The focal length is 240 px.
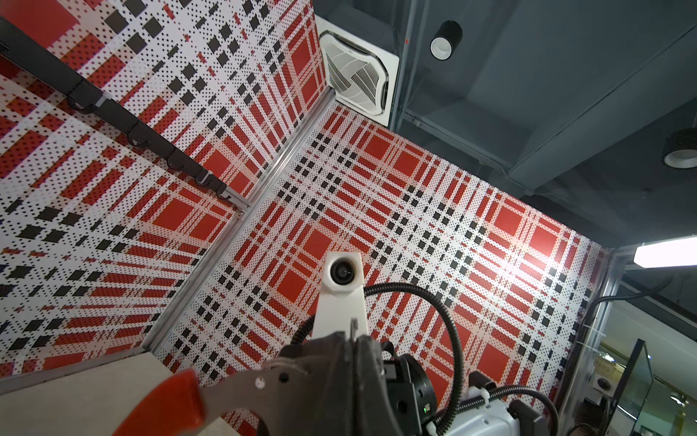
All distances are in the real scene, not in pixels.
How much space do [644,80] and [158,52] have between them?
7.982 ft

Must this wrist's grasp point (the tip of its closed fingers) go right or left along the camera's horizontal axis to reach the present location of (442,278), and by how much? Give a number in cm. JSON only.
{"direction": "right", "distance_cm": 26.6}

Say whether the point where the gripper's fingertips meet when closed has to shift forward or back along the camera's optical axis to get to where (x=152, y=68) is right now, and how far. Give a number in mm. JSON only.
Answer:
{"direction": "forward", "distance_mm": 301}

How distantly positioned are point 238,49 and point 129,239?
44.2 cm

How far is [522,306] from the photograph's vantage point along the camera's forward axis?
71.0 cm

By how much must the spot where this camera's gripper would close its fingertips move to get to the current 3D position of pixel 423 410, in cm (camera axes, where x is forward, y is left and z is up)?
(12.9, -6.4, -11.5)

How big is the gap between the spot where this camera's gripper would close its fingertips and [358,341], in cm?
0.8

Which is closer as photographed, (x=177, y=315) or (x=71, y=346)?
(x=71, y=346)

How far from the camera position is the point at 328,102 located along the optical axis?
88.3 centimetres

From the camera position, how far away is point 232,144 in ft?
2.05

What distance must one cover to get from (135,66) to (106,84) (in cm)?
4.7

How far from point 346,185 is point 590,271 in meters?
0.77

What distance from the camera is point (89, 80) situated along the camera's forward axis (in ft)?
1.12

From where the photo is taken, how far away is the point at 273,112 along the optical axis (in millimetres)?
699

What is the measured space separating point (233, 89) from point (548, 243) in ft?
3.11

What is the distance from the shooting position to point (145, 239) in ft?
1.82

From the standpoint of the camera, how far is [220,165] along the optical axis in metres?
0.63

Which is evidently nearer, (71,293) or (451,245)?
(71,293)

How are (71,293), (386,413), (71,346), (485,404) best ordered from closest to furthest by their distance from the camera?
(386,413) → (485,404) → (71,293) → (71,346)

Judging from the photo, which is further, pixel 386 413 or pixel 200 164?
pixel 200 164

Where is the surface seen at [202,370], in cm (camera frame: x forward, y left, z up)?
(70.4, 43.5, -41.5)

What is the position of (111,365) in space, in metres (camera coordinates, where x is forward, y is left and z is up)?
(0.561, 0.555, -0.320)

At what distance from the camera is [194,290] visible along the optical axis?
74.4 centimetres

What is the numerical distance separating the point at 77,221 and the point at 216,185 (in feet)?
0.79

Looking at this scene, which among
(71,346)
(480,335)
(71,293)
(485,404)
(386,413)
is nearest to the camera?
(386,413)

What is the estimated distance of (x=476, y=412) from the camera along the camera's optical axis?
32.1cm

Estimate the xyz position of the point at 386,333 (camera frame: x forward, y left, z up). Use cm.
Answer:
(70.4, -9.4, -31.7)
